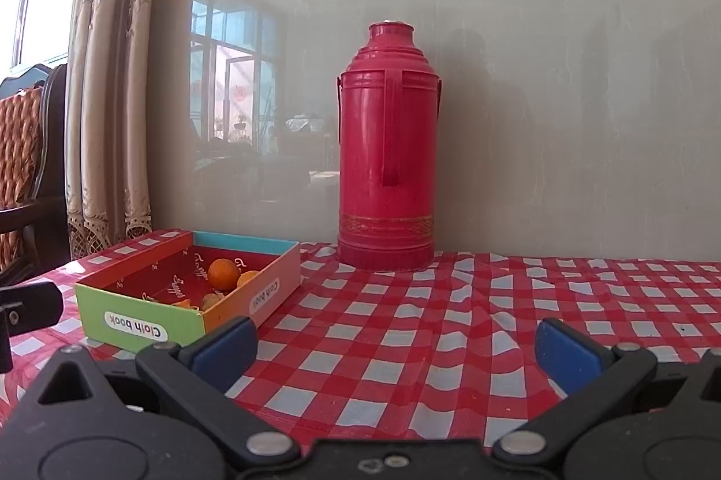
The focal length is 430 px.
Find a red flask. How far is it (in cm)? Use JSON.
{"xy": [390, 89], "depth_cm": 53.4}
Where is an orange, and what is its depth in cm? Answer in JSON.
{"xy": [223, 274], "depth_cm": 49.6}
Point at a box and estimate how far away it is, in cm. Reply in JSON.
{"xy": [127, 300], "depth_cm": 32.0}
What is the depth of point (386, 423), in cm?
28.2
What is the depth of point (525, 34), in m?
0.674
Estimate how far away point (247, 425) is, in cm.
6.0
